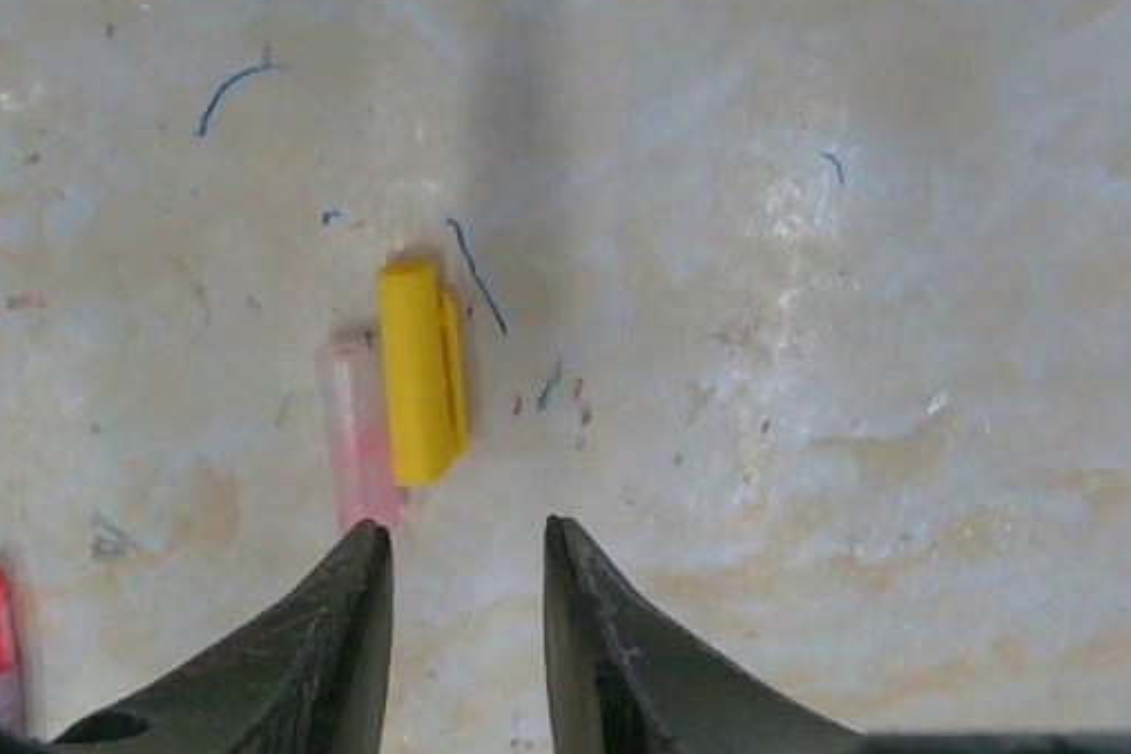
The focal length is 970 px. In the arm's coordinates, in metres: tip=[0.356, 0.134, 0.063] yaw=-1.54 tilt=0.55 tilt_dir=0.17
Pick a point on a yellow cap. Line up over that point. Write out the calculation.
Yellow cap: pixel (420, 369)
Where the gripper would land: (491, 432)
Gap right in the picture ≈ -0.013 m
Gap up in the picture ≈ 0.015 m
Picture right, in the arm's axes = (cos(yaw), sin(yaw)) = (cos(-1.54), sin(-1.54)) = (0.031, -1.000)
Picture up, in the arm's axes = (-sin(yaw), cos(yaw)) = (1.000, 0.031)
Move = gap right × picture right + gap up × picture up = -0.013 × (0.031, -1.000) + 0.015 × (1.000, 0.031) = (0.015, 0.013) m
Target = tip + move = (0.356, 0.134) + (0.015, 0.013) = (0.371, 0.147) m
Length of the move = √(0.015² + 0.013²) = 0.01985 m
Lined up to begin with (within 0.02 m)? 0.01985 < 0.02, so yes
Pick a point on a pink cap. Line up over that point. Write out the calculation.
Pink cap: pixel (360, 431)
Where the gripper would land: (491, 432)
Gap right in the picture ≈ -0.025 m
Gap up in the picture ≈ 0.002 m
Picture right, in the arm's axes = (cos(yaw), sin(yaw)) = (cos(-1.54), sin(-1.54)) = (0.031, -1.000)
Picture up, in the arm's axes = (-sin(yaw), cos(yaw)) = (1.000, 0.031)
Move = gap right × picture right + gap up × picture up = -0.025 × (0.031, -1.000) + 0.002 × (1.000, 0.031) = (0.001, 0.025) m
Target = tip + move = (0.356, 0.134) + (0.001, 0.025) = (0.357, 0.159) m
Length of the move = √(0.001² + 0.025²) = 0.025 m
Lined up to begin with (within 0.02 m)? 0.025 ≥ 0.02, so no
